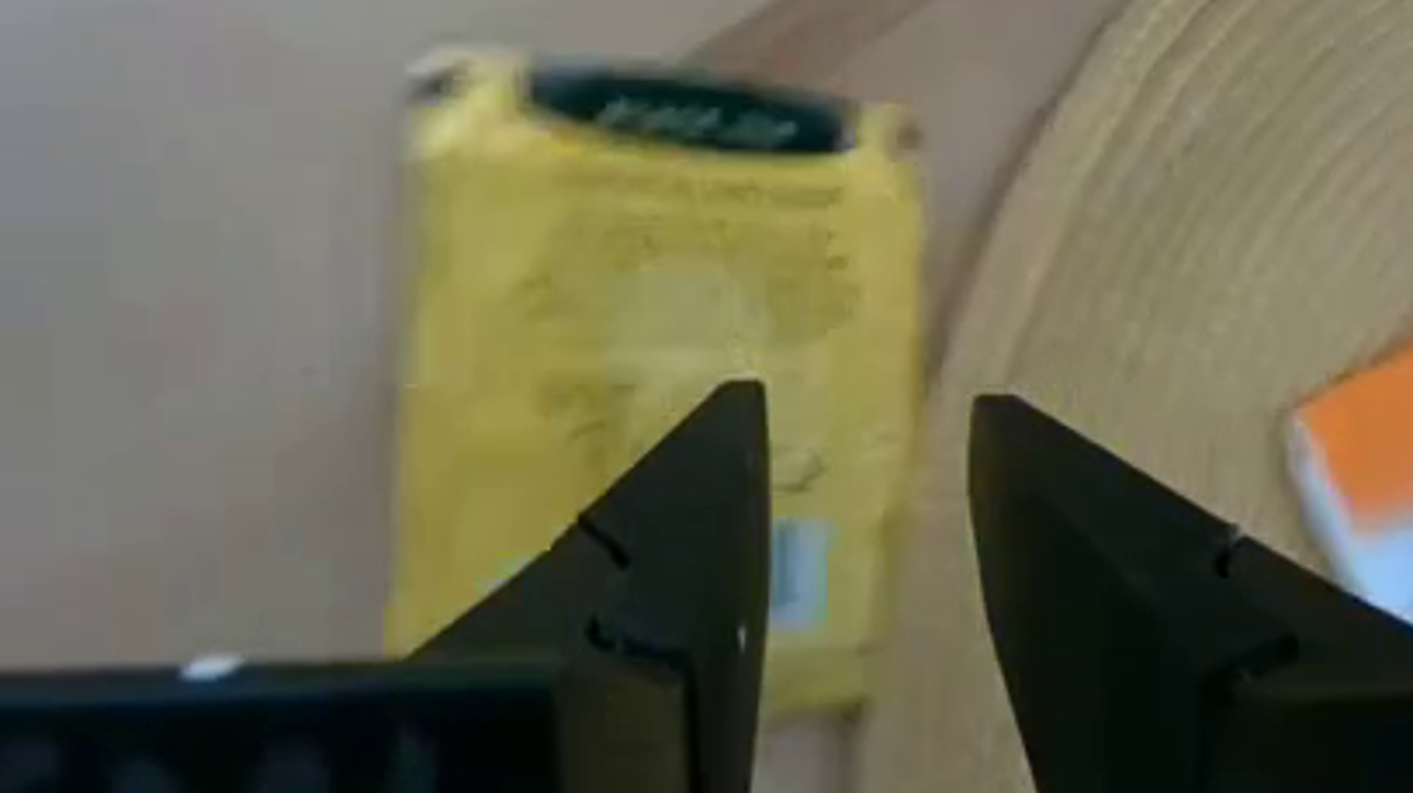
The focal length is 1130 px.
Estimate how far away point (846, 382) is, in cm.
14.1
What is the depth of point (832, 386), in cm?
13.9
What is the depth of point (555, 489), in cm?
12.3
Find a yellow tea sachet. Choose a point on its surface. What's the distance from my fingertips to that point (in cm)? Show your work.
Where the fingertips would meet: at (886, 439), depth ≈ 11.0 cm
Yellow tea sachet: at (663, 379), depth ≈ 13.0 cm
Forward = object depth − fingertip depth = 13.0 − 11.0 = 2.0 cm
Right of the fingertips ≈ -2.4 cm
Down from the fingertips ≈ -0.3 cm
Straight-line distance = √(forward² + right² + down²) = √(2.0² + (-2.4)² + (-0.3)²) = 3.1 cm
